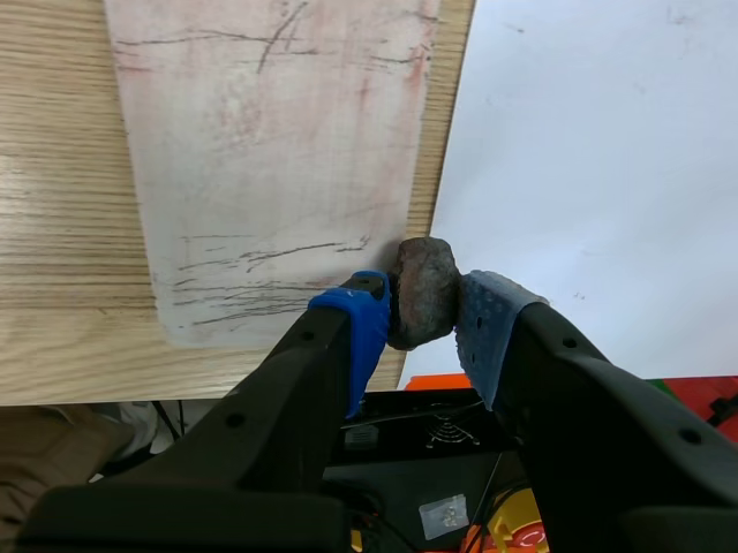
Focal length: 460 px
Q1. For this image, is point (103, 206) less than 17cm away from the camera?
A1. yes

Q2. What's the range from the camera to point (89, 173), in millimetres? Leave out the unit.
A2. 108

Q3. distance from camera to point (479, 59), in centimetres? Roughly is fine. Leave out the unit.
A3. 11

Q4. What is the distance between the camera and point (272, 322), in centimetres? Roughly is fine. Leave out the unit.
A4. 13

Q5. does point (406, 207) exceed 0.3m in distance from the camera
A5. no

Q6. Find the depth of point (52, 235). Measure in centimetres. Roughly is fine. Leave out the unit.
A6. 11

